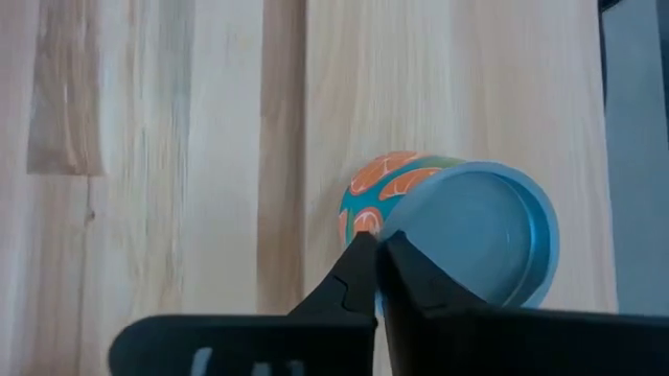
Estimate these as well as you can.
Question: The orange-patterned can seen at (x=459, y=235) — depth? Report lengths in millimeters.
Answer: The orange-patterned can seen at (x=459, y=235) sits about 126mm away.

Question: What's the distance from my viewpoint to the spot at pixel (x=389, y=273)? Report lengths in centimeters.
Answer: 8.1cm from the camera.

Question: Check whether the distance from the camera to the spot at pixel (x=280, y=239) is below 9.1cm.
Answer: no

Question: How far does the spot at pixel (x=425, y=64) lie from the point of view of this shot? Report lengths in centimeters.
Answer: The camera is 21.1cm from the spot at pixel (x=425, y=64).

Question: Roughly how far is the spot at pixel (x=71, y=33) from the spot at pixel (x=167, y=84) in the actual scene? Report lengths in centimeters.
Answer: That's roughly 6.2cm.

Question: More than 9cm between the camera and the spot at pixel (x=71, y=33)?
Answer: yes

